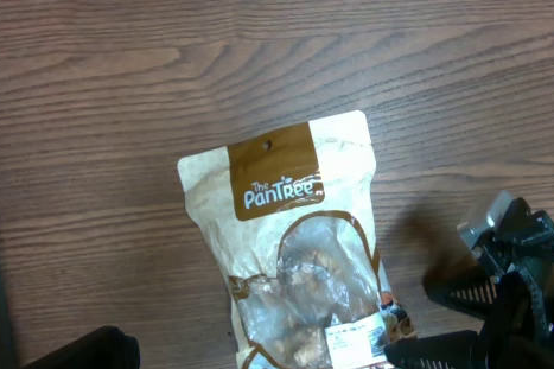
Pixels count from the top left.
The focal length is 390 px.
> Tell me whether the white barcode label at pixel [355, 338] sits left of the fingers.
no
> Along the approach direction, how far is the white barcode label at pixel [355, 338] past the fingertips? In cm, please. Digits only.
15.7
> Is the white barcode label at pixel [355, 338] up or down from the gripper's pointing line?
down
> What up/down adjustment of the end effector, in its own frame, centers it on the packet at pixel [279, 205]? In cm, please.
down by 5.0
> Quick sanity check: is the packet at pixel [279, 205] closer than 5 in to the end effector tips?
no
